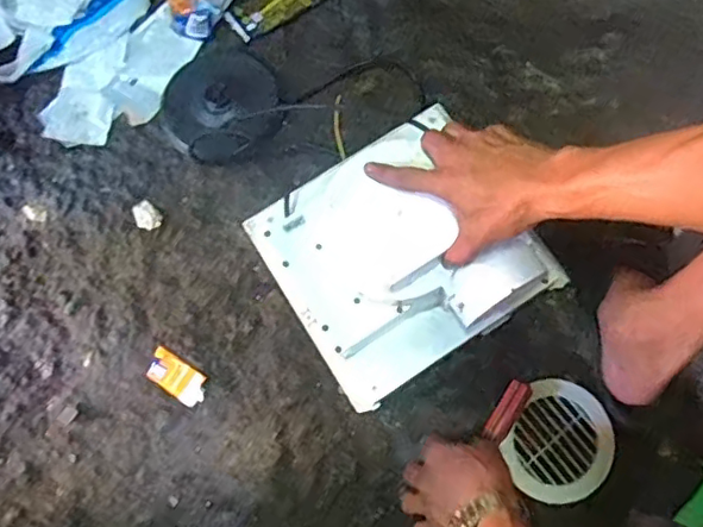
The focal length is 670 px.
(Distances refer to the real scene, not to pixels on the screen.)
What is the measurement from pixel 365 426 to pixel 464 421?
0.106 meters

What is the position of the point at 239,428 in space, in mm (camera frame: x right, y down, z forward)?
(-119, 177, 751)

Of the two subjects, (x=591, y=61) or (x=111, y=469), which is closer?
(x=111, y=469)

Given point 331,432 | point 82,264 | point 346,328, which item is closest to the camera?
point 346,328

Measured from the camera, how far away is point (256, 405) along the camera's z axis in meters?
0.756

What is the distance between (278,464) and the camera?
0.732 metres

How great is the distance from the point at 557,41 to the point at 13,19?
2.246 ft

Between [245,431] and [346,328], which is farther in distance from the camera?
[245,431]

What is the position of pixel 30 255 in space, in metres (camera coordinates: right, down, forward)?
(-0.376, -0.012, 0.819)

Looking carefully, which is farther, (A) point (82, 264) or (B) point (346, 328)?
(A) point (82, 264)

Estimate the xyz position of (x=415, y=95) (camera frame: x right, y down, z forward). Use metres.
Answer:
(0.080, -0.208, 0.815)

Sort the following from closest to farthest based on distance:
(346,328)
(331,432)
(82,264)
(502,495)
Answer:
(502,495) < (346,328) < (331,432) < (82,264)

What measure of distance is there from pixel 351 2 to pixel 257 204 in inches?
12.08

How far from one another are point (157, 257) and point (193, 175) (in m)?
0.108

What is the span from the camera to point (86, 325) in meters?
0.789

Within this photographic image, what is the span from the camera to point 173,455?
2.450 ft

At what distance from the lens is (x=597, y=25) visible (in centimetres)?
83.7

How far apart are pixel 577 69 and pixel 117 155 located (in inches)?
23.20

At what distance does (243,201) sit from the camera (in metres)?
0.812

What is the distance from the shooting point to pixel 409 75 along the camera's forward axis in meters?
0.828

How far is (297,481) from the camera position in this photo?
72.3cm

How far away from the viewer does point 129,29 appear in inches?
34.20

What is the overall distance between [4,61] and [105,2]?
0.143m
